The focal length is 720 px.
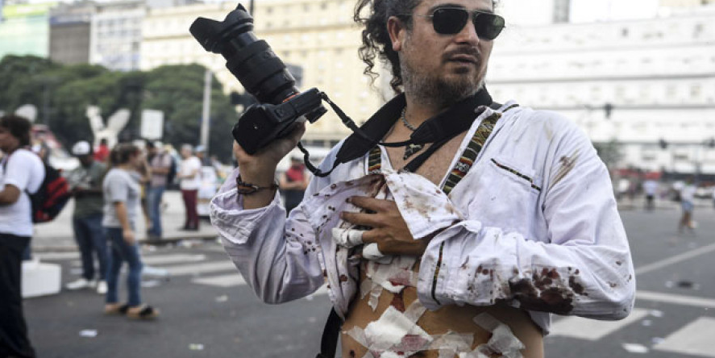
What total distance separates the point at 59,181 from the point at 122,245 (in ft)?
4.60

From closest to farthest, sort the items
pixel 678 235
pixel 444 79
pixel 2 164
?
1. pixel 444 79
2. pixel 2 164
3. pixel 678 235

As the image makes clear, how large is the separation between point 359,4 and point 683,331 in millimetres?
6178

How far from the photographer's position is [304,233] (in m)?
1.99

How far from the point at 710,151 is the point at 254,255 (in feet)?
256

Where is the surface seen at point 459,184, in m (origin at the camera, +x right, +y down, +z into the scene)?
(0.24, 0.01, 1.66)

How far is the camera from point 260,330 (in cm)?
678

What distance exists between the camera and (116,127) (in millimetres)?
26813

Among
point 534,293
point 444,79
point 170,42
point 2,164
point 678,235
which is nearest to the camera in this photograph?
point 534,293

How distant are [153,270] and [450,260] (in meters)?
9.12

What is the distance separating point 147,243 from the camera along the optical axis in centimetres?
1349

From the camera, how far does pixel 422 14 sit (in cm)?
184

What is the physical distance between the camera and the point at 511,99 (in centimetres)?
183

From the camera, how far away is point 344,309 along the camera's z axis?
1852 millimetres

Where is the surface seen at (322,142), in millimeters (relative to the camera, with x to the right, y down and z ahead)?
(-265, -275, 5384)

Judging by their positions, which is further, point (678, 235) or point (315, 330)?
point (678, 235)

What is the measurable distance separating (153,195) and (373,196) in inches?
503

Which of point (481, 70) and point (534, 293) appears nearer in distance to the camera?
point (534, 293)

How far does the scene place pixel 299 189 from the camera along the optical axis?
1228 centimetres

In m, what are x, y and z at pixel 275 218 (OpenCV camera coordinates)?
(-0.22, 0.10, 1.91)

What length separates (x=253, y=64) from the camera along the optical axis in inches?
70.2

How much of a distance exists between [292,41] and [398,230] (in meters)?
33.9

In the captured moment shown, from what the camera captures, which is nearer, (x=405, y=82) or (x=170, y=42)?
(x=405, y=82)
